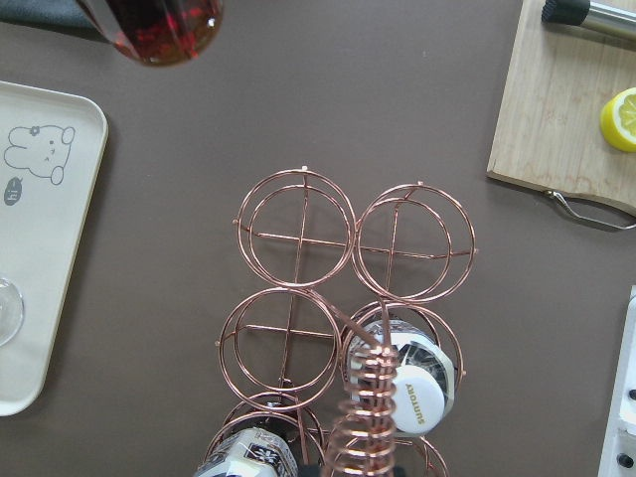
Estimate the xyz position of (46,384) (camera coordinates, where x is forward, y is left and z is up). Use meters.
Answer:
(0.429, 0.253, -0.133)

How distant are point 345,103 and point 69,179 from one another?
11.13 inches

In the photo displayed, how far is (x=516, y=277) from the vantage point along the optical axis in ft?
1.498

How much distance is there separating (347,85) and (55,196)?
309 millimetres

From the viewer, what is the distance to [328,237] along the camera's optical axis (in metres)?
0.455

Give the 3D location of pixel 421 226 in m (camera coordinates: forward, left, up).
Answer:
(0.459, -0.103, 0.015)

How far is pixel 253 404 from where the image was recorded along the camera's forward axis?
410mm

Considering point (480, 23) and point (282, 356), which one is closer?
point (282, 356)

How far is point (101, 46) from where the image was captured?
46.9 cm

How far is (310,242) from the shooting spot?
1.487 feet

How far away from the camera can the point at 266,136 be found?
46.4cm

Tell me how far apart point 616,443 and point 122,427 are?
1.518ft

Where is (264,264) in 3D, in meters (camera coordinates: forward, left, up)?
(0.449, 0.052, -0.023)

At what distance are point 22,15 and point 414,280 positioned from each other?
47.2 cm

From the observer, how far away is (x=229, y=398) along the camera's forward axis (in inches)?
17.05

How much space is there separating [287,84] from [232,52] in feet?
0.219

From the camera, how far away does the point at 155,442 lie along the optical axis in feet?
1.398

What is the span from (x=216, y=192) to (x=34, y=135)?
18.7cm

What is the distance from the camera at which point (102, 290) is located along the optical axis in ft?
1.446

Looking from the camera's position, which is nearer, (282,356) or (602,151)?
(282,356)
